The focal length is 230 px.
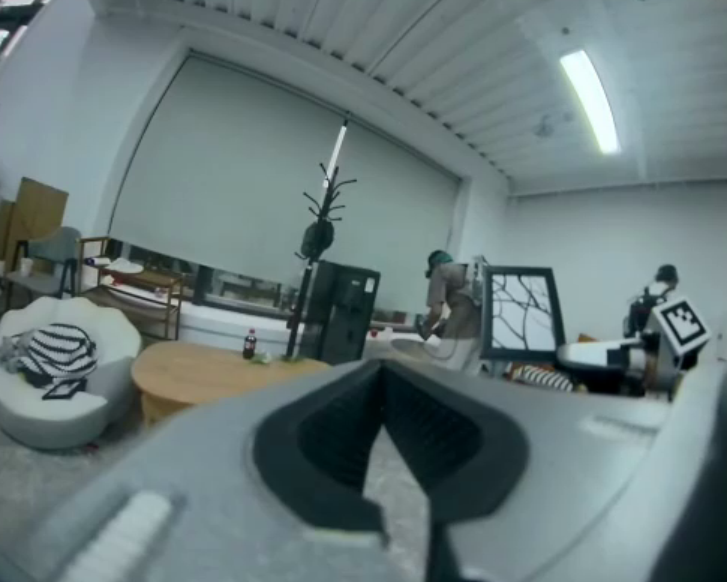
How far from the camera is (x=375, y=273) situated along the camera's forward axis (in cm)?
170.9

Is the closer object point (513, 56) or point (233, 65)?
point (513, 56)

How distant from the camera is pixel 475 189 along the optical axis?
259.5 centimetres

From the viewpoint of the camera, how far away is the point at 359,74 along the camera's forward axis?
4.995ft

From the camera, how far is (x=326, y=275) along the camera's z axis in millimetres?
1663

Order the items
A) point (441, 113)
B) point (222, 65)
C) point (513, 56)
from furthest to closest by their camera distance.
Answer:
point (441, 113) → point (222, 65) → point (513, 56)

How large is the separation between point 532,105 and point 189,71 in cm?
319.4

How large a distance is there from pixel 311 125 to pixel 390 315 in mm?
2206

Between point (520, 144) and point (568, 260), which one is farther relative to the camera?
point (568, 260)

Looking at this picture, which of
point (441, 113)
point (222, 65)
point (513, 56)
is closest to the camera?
point (513, 56)

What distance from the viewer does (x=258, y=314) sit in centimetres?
199.8

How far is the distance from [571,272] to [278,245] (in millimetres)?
3406

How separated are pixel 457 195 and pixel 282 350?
9.069 ft

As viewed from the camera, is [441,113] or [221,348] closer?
[221,348]

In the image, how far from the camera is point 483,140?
6.942 ft

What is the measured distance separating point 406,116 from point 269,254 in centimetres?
192.2

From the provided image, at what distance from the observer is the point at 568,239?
89.97 inches

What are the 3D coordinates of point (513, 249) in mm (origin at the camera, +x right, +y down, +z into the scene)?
(2225, -545, 2940)

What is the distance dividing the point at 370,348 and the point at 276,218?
4.971 ft

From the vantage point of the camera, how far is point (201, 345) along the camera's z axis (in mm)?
1068

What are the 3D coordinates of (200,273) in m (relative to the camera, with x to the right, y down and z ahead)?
(-1.360, -0.099, 1.664)

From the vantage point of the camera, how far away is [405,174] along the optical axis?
2.296 m

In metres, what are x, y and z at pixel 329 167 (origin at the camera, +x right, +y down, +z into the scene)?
(-0.337, -1.161, 1.919)
